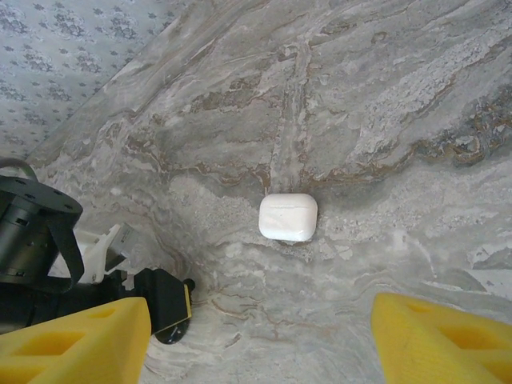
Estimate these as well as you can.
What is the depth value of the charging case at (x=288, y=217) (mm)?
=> 291
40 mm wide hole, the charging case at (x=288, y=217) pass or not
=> no
